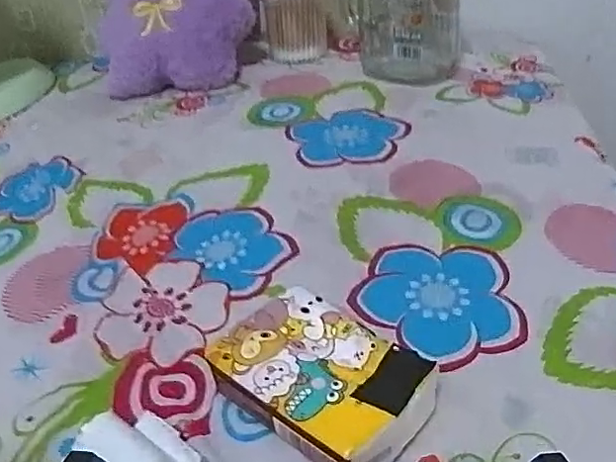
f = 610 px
If the colourful small box at (327, 382) were used as a stand-in for the size of the purple plush toy, would that underestimate or overestimate the size of the purple plush toy?
Answer:
underestimate
If one were laid flat on top of the other, which could completely hide the other from above, the colourful small box at (327, 382) or the purple plush toy?
Answer:
the purple plush toy
Would a gripper starting at the right edge of the image have more or less risk of hitting the purple plush toy than one at the left edge?
Answer:
less
